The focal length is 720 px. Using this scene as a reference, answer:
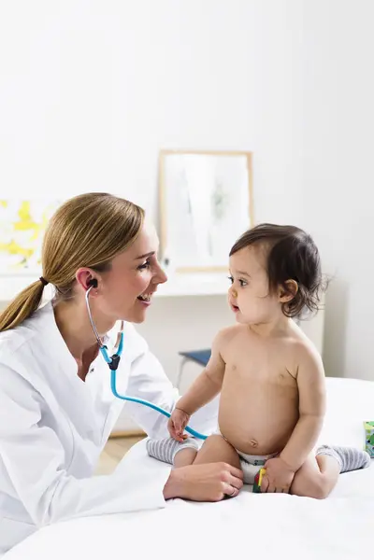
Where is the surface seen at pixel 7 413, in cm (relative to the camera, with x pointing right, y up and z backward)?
(-32, -24, -129)

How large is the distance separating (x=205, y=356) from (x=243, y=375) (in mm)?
1900

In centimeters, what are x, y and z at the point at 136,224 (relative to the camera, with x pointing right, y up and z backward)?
(-11, 12, -150)

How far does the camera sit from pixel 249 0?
3.80 m

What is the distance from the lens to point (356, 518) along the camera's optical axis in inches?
45.7

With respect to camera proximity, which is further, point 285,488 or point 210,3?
point 210,3

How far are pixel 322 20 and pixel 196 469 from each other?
3.01m

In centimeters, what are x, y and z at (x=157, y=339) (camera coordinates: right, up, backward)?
(-15, -31, -375)

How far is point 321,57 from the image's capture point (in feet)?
12.2

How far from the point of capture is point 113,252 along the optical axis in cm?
147

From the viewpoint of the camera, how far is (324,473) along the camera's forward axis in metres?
1.33

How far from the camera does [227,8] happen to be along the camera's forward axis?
3760mm

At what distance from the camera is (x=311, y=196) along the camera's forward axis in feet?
12.7

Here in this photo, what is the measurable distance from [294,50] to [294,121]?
0.38 meters

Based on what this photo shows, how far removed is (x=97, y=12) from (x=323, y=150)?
1321mm

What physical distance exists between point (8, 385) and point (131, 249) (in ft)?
1.21

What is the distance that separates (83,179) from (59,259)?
6.97ft

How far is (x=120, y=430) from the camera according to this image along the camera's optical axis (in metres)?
3.65

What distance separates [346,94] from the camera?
3492mm
